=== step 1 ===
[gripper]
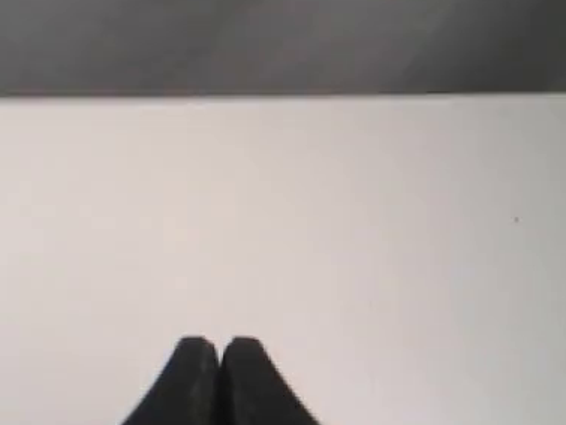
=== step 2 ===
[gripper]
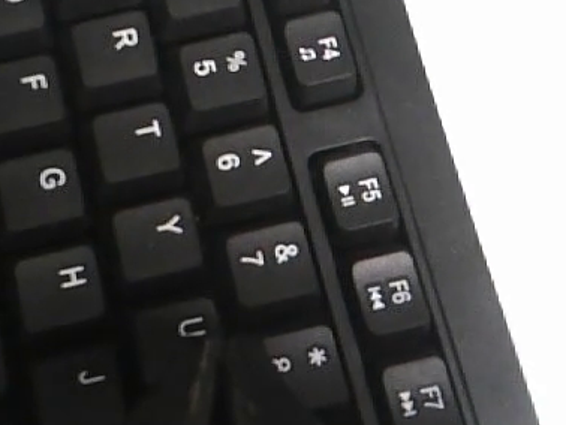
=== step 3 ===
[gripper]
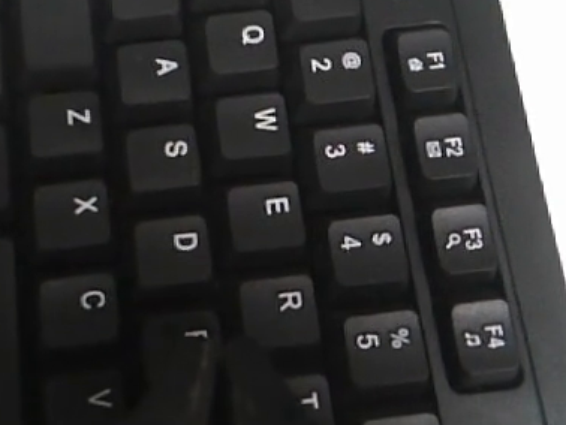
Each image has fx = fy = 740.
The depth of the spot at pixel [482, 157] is 16 cm.
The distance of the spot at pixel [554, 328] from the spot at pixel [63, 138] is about 10 cm.
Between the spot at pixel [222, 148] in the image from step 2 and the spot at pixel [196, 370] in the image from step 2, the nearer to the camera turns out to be the spot at pixel [196, 370] in the image from step 2.
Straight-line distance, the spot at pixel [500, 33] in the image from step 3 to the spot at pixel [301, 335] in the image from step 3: 8 cm.
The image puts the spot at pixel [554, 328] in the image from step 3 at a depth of 15 cm.
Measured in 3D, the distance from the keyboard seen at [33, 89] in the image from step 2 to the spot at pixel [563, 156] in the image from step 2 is 11 cm.
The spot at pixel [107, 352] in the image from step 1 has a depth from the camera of 40 cm.
